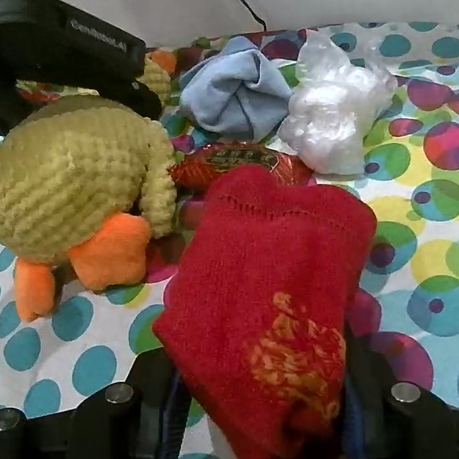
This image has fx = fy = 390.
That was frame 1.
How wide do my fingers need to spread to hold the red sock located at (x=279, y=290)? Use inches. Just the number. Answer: 1.8
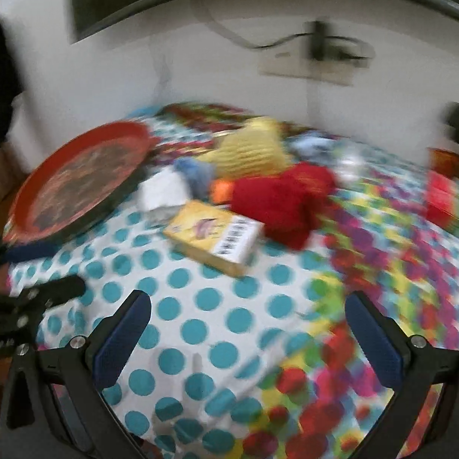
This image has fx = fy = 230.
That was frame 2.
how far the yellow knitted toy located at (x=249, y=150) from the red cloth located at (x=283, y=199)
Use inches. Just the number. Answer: 3.1
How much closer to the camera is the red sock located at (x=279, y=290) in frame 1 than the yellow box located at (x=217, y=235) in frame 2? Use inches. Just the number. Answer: 5.3
